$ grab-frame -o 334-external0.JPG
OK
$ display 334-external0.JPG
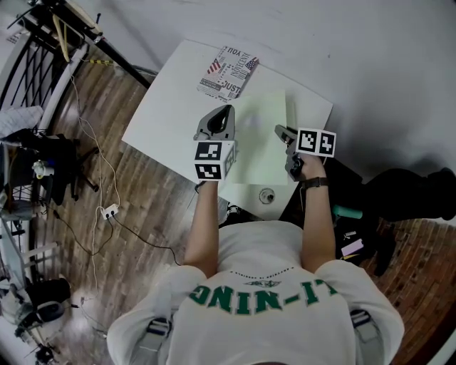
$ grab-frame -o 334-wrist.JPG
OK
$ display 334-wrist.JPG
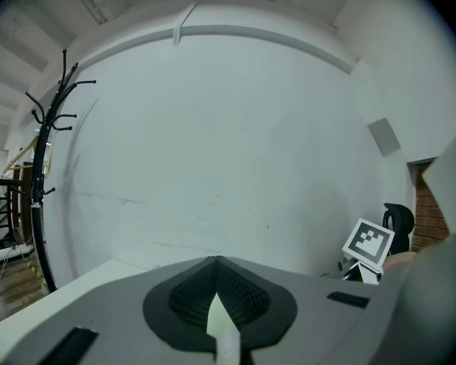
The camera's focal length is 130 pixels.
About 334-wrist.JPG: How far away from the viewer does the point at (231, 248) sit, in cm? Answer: In camera coordinates, the point at (231, 248) has a depth of 44.0 centimeters.
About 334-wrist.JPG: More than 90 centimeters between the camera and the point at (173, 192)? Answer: no
